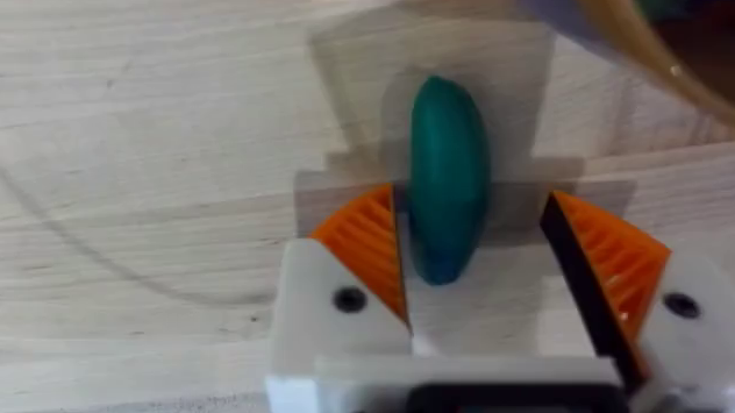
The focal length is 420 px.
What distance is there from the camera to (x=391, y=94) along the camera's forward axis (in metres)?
0.177

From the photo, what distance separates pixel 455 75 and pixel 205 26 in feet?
0.333

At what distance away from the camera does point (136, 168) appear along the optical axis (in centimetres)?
19.1

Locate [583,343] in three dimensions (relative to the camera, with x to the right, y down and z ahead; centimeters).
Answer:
(12.0, 7.6, 23.6)

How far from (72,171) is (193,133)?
0.199 ft

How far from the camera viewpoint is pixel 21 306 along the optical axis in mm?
221

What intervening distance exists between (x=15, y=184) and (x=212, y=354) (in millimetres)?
126

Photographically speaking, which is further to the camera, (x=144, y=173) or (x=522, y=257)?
(x=522, y=257)

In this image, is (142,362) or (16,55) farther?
(142,362)

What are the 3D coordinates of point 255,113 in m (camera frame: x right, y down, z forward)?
(-0.048, -0.040, 0.181)

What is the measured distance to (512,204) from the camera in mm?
200

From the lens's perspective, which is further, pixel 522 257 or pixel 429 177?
pixel 522 257

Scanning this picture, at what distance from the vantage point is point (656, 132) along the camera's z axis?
0.612ft

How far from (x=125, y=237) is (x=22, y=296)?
0.229 ft

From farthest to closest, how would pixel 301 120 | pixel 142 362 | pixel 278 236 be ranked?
pixel 142 362 → pixel 278 236 → pixel 301 120

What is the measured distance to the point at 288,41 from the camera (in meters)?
0.169

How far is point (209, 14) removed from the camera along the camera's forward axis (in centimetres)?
16.5

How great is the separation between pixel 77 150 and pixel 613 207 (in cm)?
24.7

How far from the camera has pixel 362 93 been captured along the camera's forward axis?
177 millimetres

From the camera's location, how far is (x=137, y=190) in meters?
0.195

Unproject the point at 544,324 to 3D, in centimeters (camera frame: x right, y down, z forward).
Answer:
(9.6, 6.4, 23.0)

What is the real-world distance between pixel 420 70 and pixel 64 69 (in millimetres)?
145

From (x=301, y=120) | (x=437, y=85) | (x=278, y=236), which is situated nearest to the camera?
(x=437, y=85)
